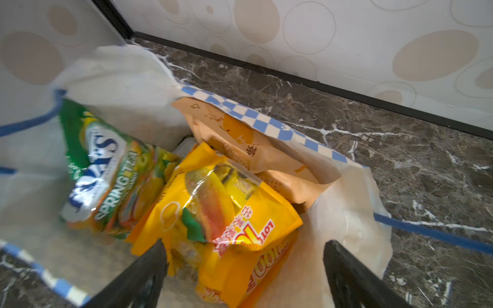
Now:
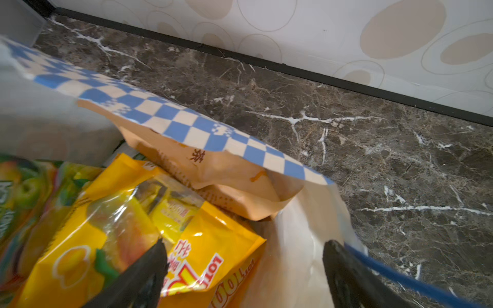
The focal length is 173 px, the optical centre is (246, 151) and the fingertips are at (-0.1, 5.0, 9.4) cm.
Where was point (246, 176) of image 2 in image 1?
[291, 168]
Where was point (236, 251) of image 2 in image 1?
[283, 222]
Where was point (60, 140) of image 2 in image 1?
[150, 131]
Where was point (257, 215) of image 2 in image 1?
[300, 198]
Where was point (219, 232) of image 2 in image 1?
[273, 204]
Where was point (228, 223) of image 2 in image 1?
[279, 199]
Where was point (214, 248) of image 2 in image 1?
[269, 215]
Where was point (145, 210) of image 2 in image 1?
[221, 182]
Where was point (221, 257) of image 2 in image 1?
[273, 223]
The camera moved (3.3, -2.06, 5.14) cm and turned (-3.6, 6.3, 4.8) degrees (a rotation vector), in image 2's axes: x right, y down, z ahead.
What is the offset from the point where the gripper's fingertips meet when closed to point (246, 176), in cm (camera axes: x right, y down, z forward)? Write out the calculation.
In image 1: (291, 168)
Lens distortion: small
Corrected for the turn = (291, 168) rotated by (3.6, -6.3, -4.8) degrees = (272, 154)
Shift in x = 272 - 246 = 26 px
Pixels from centre = 272 - 246 = 26 px
Depth = (focal length * move right - pixels from centre * move ahead) / shift = (173 * 3.3 - 26 * 5.14) / 26 = (570.9 - 133.64) / 26 = 437.26 / 26 = 16.8 cm
Right of the camera ~ 0.0 cm
Down from the camera ~ 2.2 cm
Offset = (right, down, depth) - fingertips = (0.0, 2.2, 16.8) - (-0.1, 5.0, 9.4) = (0.1, -2.8, 7.4) cm
Is that point where the fingertips would close? no
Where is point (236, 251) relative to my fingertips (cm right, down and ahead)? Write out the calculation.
In image 1: (283, 222)
Lens distortion: small
Corrected for the turn = (283, 222) rotated by (3.6, -6.3, -4.8) degrees = (268, 206)
Shift in y = 206 - 251 = -45 px
Pixels from centre = 206 - 151 = 55 px
Depth = (focal length * move down - pixels from centre * move ahead) / shift = (173 * (-2.06) - 55 * 5.14) / (-45) = (-356.38 - 282.7) / (-45) = -639.08 / (-45) = 14.2 cm
Right of the camera ~ -0.8 cm
Down from the camera ~ 7.7 cm
Offset = (right, down, depth) - fingertips = (-0.8, 7.7, 14.2) - (-0.1, 5.0, 9.4) = (-0.7, 2.7, 4.8) cm
Is that point where the fingertips would close? no
